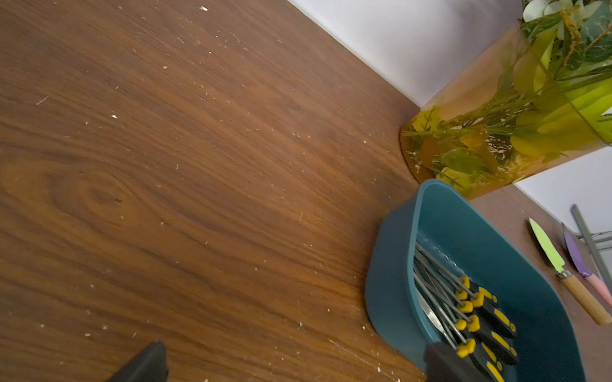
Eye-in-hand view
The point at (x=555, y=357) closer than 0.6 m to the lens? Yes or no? yes
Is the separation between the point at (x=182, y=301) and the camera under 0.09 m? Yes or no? no
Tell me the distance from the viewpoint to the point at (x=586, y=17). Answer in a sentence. In camera coordinates, the point at (x=586, y=17) has a depth of 0.27 m.
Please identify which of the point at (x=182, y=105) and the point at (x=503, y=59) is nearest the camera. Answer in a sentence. In the depth comparison of the point at (x=182, y=105) and the point at (x=503, y=59), the closer one is the point at (x=182, y=105).
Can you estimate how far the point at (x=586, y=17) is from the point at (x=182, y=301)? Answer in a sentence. The segment joining the point at (x=182, y=301) and the point at (x=586, y=17) has a length of 0.42 m.
